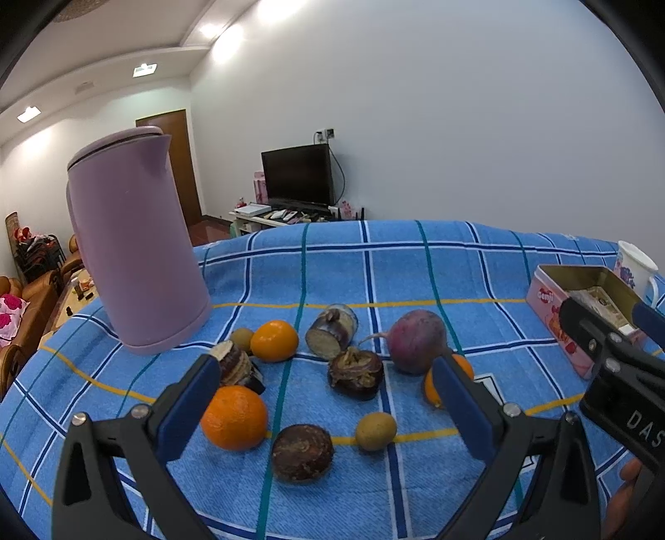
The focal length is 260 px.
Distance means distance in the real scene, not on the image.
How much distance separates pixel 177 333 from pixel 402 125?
149.4cm

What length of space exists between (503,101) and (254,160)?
2286 mm

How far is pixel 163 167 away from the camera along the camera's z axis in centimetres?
19.4

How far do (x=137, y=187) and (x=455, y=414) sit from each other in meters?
0.274

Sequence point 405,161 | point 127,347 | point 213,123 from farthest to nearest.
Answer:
point 213,123 > point 405,161 > point 127,347

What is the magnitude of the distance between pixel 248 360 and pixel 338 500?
123 mm

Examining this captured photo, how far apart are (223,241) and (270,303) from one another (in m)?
0.139

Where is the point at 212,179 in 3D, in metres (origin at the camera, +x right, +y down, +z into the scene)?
(-1.680, -1.560, 3.287)

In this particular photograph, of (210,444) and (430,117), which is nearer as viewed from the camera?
(210,444)

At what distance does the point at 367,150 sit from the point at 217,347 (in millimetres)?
1594

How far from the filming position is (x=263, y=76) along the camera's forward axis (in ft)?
5.684

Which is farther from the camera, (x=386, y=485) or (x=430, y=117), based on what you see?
(x=430, y=117)

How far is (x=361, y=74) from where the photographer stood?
3.897 feet

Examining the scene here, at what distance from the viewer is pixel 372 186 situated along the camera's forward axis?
1.542 meters

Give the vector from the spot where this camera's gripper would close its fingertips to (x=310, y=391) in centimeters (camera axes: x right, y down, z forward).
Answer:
(-1.1, 4.7, 5.2)

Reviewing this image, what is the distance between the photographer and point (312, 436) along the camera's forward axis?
12.7 cm

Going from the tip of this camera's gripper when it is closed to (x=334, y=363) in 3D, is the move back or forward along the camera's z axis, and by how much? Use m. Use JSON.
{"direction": "forward", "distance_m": 0.054}

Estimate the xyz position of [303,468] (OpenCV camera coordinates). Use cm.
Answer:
(-1.2, 10.0, 11.1)

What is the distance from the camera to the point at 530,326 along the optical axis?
21.1cm

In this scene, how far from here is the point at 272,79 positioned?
1682mm

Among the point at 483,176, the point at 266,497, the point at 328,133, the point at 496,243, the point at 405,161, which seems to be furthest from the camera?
the point at 328,133

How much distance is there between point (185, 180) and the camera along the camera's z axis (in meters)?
3.543

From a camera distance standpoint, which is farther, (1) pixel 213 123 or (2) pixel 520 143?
(1) pixel 213 123

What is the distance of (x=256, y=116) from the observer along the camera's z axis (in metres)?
2.037

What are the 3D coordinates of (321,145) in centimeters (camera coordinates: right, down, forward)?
(-2.9, -92.3, 151.1)

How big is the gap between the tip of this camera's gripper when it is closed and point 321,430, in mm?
52

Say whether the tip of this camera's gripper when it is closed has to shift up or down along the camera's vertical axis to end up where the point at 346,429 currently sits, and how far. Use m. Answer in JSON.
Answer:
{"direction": "down", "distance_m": 0.064}
